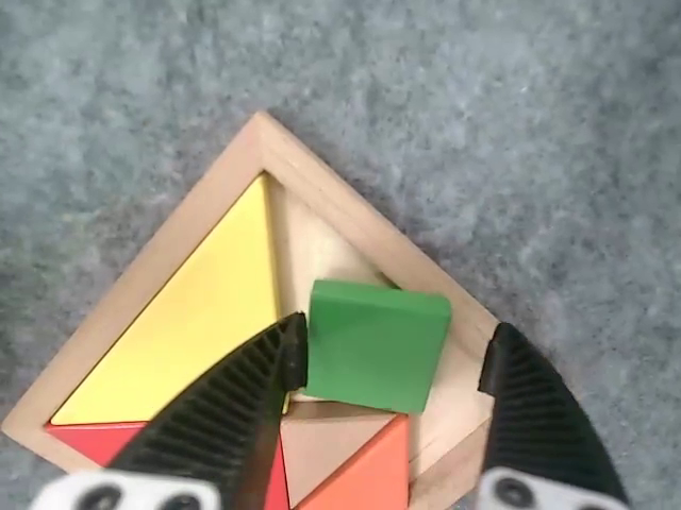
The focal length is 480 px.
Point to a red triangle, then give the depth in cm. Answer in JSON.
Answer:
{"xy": [97, 440], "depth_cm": 14.5}

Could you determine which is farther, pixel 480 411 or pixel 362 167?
pixel 480 411

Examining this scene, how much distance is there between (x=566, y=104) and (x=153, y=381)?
5.32 inches

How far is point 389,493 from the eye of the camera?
15.1 centimetres

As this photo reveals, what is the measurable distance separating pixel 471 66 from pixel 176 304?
99mm

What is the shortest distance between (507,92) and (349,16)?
0.143 ft

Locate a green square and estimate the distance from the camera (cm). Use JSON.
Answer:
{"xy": [372, 344], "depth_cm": 11.9}

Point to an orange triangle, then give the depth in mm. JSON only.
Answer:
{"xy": [367, 479], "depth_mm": 149}

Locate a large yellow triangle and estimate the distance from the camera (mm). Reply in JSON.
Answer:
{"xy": [193, 320], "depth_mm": 134}

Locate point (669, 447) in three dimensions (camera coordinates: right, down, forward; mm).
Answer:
(112, 66, 160)

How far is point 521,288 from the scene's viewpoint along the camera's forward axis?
0.139 meters

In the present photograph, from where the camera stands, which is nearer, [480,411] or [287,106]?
[287,106]

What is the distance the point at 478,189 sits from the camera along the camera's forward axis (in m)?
0.130

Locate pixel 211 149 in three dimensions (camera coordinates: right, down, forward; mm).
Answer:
(-32, -26, 126)

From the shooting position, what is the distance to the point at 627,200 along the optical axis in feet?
0.431

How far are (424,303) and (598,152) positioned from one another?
6.2cm

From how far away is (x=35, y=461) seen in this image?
6.25 inches

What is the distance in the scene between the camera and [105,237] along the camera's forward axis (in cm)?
13.4

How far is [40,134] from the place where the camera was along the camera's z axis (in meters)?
0.125

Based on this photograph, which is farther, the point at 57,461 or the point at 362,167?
the point at 57,461

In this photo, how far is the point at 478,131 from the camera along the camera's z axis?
125 millimetres

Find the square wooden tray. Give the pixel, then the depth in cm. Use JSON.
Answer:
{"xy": [351, 203], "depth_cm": 12.4}
